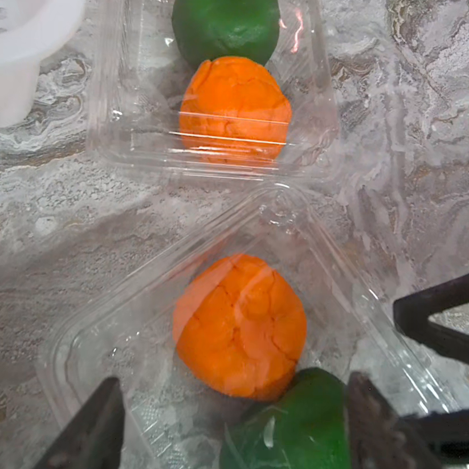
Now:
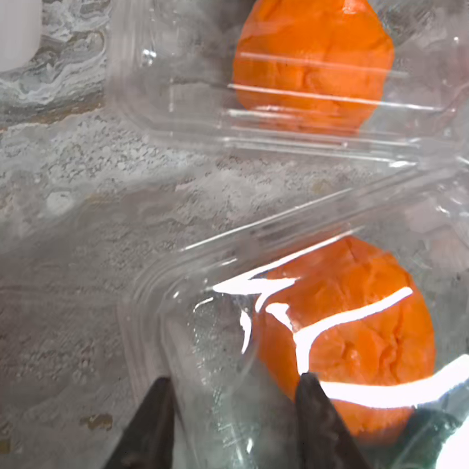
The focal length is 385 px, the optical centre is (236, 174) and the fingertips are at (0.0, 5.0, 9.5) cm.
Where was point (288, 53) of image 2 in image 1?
[213, 112]
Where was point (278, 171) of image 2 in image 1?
[216, 197]
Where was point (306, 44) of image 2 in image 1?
[225, 105]
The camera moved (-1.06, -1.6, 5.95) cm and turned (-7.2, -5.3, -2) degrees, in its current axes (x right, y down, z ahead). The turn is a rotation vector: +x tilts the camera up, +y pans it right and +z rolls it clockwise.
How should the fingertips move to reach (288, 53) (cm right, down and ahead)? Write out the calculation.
Match in image 1: (213, 112)
Lens distortion: small
Without the rotation = (213, 112) rotated by (7.2, 5.3, 2) degrees = (252, 61)
Shift in x = 252 - 288 = -36 px
Pixels from centre = 252 - 236 = 16 px
Depth = (focal length * move right - pixels from centre * move ahead) / shift = (385 * (-1.06) - 16 * 5.95) / (-36) = (-408.1 - 95.2) / (-36) = -503.3 / (-36) = 14.0 cm
Right of the camera ~ 1.9 cm
Down from the camera ~ -4.1 cm
Offset = (right, down, depth) - fingertips = (1.9, -4.1, 14.0) - (0.0, 5.0, 9.5) = (1.9, -9.1, 4.5) cm
Between the fingers? no
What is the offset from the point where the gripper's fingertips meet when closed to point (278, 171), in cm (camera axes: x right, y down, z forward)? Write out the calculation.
Match in image 1: (216, 197)
Lens distortion: small
Without the rotation = (216, 197) rotated by (7.2, 5.3, 2) degrees = (252, 148)
Shift in x = 252 - 278 = -26 px
Pixels from centre = 252 - 236 = 16 px
Depth = (focal length * move right - pixels from centre * move ahead) / shift = (385 * (-1.06) - 16 * 5.95) / (-26) = (-408.1 - 95.2) / (-26) = -503.3 / (-26) = 19.4 cm
Right of the camera = (x - centre x) * depth / focal length = (278 - 236) * 19.4 / 385 = 2.1 cm
Down from the camera = (y - centre y) * depth / focal length = (171 - 174) * 19.4 / 385 = -0.2 cm
Offset = (right, down, depth) - fingertips = (2.1, -0.2, 19.4) - (0.0, 5.0, 9.5) = (2.1, -5.2, 9.9) cm
Between the fingers? no
